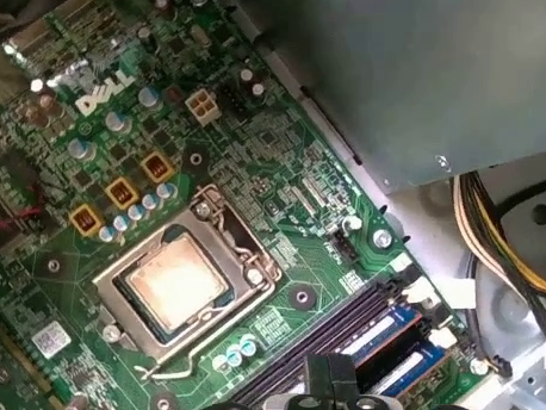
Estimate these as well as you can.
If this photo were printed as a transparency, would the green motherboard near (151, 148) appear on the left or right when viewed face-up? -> left
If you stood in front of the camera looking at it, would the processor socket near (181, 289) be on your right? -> yes
